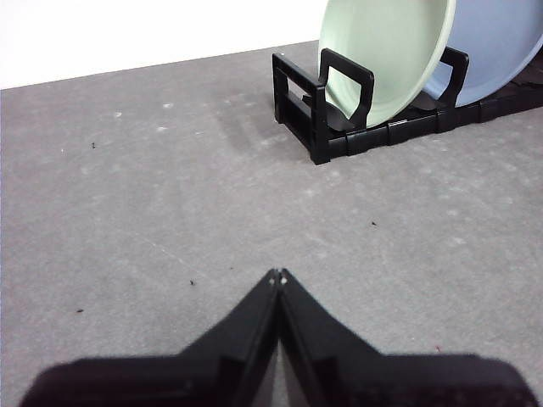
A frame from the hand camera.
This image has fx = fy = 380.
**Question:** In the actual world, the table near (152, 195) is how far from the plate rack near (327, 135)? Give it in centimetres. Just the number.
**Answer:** 17.3

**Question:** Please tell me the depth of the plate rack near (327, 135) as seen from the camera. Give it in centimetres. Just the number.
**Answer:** 37.1

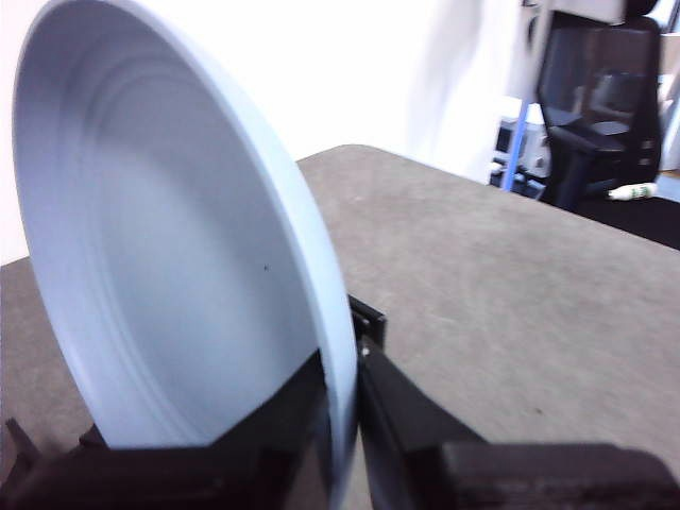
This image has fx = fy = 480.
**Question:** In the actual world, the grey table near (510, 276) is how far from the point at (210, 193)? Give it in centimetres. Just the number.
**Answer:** 47.8

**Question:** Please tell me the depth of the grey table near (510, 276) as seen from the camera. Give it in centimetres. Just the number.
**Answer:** 57.2

